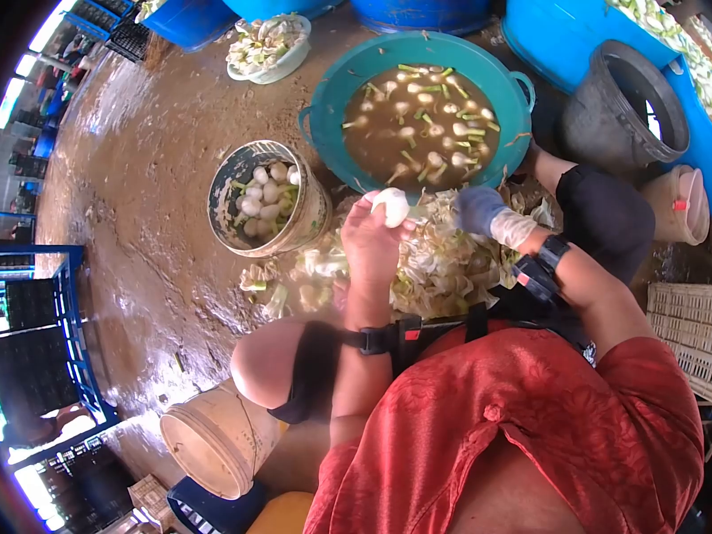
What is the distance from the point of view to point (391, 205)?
0.320 metres

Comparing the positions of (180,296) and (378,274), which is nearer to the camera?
(378,274)

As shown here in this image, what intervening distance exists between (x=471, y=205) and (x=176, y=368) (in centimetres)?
113.9

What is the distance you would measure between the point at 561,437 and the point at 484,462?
0.063 meters

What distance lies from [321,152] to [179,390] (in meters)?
1.061

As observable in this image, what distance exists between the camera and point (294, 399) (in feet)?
1.095

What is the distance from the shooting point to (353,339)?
1.120 ft

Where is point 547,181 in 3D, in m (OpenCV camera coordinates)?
(0.405, -0.187, 0.455)

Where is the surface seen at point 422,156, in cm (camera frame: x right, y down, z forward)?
(15.9, -27.2, 61.4)

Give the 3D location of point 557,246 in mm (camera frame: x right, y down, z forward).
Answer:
(264, -29, 287)

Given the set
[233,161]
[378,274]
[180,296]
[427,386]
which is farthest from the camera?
[180,296]

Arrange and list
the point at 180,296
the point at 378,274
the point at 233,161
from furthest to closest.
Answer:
the point at 180,296 > the point at 233,161 > the point at 378,274

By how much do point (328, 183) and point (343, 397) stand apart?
1.920ft

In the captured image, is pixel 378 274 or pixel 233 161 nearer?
pixel 378 274

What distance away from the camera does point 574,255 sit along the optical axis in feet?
0.886

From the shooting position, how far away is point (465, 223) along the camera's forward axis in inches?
16.13

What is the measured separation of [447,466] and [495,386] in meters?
0.091

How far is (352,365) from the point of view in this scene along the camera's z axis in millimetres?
336

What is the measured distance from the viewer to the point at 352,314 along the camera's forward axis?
0.344m

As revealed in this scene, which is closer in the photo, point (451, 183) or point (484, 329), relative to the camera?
point (484, 329)

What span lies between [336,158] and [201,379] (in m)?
0.887

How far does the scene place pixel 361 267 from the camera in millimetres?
331

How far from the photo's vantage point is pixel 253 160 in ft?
1.976
